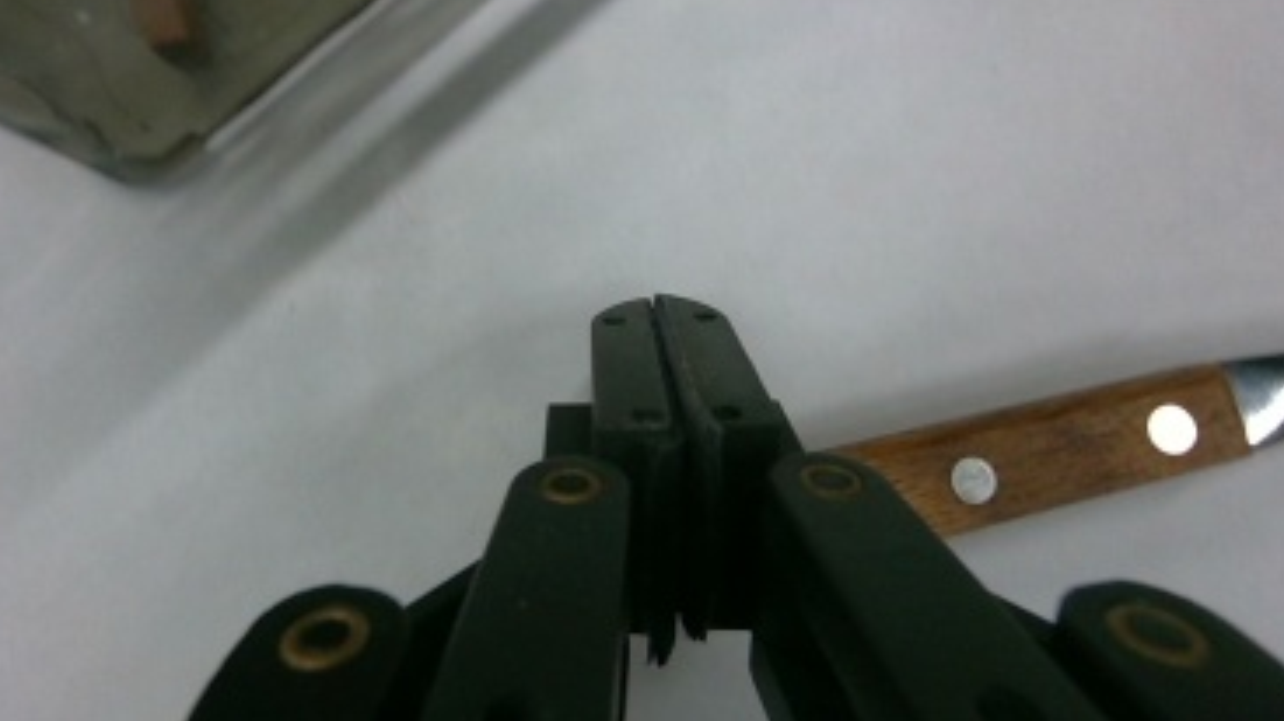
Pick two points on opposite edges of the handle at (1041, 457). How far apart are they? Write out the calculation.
Physical size ≈ 1.3 cm
Endpoints: (1029, 405), (1053, 504)
Size in the image = √((1053 − 1029)² + (504 − 405)²) = 102 px
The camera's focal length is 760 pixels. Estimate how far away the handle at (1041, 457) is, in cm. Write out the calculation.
Distance from the camera = focal length × physical size / size in the image = 760 × 1.3 / 102 = 9.7 cm
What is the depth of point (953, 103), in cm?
11.7
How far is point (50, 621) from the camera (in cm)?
10.5
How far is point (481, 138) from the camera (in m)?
0.116
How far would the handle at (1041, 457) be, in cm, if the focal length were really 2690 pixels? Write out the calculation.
Distance from the camera = focal length × physical size / size in the image = 2690 × 1.3 / 102 = 34.3 cm
